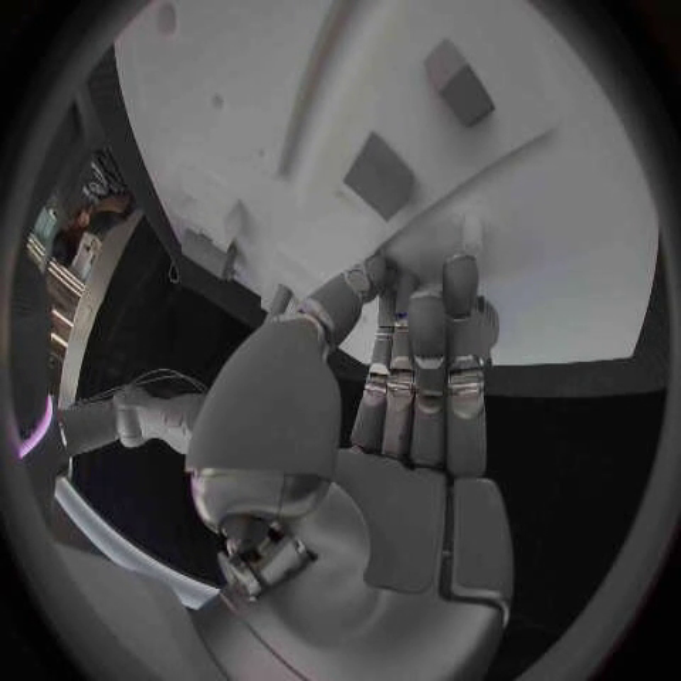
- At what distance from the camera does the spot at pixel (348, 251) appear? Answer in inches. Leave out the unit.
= 4.8
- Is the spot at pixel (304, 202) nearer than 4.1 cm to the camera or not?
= Nope.
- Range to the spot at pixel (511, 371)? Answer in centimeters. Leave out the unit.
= 16.0
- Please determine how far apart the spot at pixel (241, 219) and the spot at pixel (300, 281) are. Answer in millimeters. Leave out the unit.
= 70
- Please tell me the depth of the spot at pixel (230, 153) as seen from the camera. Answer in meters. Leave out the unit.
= 0.084
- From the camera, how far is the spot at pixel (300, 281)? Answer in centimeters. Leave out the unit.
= 17.3
